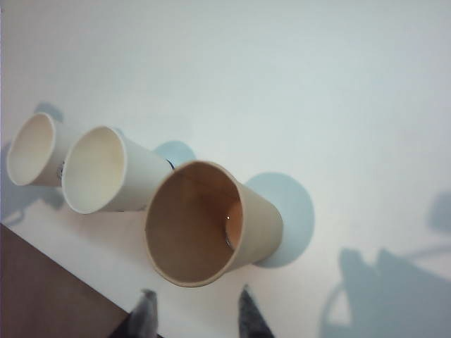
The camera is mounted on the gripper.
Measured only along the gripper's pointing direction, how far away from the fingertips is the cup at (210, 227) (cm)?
13.7 centimeters
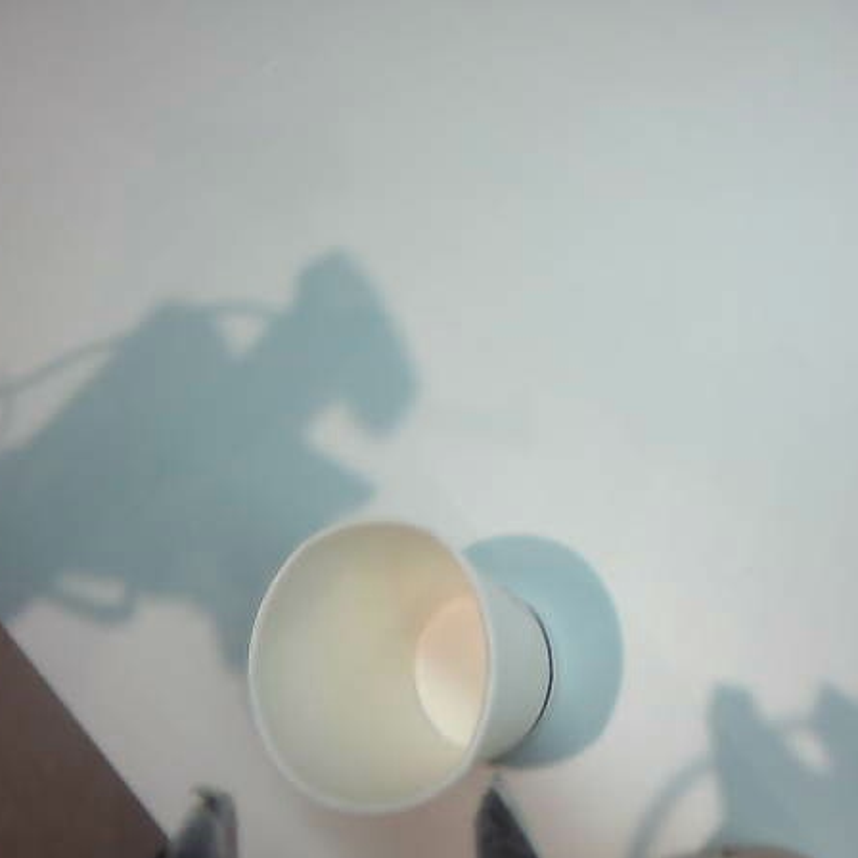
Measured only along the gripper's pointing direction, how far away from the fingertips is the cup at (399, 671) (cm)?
16.8 centimeters
